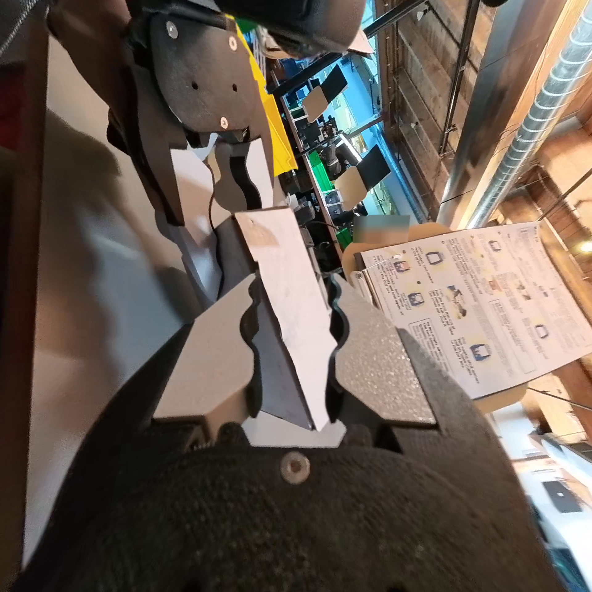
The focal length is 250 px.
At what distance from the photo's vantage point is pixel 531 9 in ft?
6.09

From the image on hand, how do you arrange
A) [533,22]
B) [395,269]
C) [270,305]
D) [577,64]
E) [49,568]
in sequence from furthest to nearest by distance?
[533,22]
[577,64]
[395,269]
[270,305]
[49,568]

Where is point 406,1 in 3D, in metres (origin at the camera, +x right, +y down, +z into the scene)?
(0.550, -1.466, 1.236)

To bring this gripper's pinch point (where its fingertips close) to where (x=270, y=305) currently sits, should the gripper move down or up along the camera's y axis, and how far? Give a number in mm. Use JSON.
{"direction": "down", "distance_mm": 20}

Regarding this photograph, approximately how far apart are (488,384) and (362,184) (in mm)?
1994

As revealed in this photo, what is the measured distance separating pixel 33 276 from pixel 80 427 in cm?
8.4

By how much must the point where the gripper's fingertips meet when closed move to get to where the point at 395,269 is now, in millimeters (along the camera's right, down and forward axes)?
(179, -34, 294)

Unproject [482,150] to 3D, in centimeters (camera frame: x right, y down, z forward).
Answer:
(241.5, -188.7, 322.4)

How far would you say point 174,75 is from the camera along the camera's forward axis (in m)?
0.12

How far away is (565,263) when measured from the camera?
137.45 inches

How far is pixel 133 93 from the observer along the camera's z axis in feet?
0.38

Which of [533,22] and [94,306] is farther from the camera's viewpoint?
[533,22]

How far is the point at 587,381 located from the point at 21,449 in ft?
20.57

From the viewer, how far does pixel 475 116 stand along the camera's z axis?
2679mm

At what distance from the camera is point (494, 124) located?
2840 millimetres

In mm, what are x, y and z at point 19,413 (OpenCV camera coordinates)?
(-127, 54, 114)

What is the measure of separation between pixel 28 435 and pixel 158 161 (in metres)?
0.14

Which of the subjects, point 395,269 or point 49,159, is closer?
point 49,159

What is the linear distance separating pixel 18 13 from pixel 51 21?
0.079 feet

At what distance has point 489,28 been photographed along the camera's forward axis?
10.030 ft

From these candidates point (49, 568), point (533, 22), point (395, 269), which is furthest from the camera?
point (533, 22)

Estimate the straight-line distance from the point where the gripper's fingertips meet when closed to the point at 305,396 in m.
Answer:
0.08

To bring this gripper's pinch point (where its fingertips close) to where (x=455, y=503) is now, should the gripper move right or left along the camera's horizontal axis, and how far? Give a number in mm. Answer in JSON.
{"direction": "right", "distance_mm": 29}

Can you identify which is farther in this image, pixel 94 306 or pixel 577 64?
pixel 577 64

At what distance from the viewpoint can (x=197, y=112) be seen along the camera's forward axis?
0.14 m

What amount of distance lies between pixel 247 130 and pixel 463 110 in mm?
5855

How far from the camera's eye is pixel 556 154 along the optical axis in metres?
2.75
